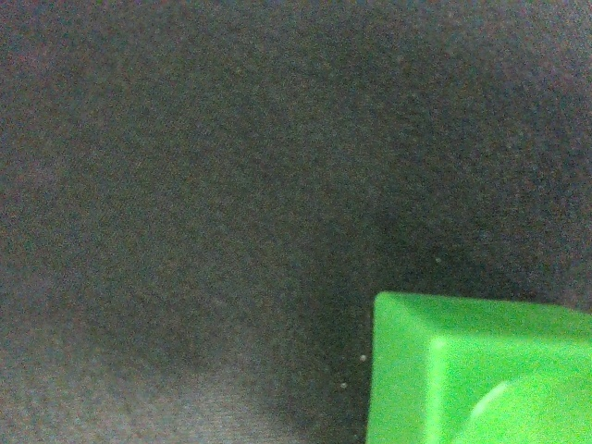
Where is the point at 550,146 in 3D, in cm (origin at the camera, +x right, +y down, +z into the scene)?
(4.3, -1.3, 9.5)

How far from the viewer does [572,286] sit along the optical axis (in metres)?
0.095

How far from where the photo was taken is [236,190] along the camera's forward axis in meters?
0.097

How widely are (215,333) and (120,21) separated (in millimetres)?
56

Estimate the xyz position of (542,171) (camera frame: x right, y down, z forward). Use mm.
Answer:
(41, -9, 95)

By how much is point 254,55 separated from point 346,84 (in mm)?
17

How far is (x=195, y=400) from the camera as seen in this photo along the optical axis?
9.7 centimetres

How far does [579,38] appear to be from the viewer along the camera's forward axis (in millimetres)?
95

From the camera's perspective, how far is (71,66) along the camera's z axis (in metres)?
0.098

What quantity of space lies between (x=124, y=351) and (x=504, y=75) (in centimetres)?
8.0

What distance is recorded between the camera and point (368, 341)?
9.6cm

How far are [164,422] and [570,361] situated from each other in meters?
0.066

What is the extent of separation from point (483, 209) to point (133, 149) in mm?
61

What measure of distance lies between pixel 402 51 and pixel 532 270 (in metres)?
0.043

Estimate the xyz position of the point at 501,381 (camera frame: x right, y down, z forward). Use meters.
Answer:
(0.023, 0.018, 0.065)

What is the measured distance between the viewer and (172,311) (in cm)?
9.7

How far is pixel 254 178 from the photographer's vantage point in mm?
97

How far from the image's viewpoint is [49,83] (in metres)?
0.098
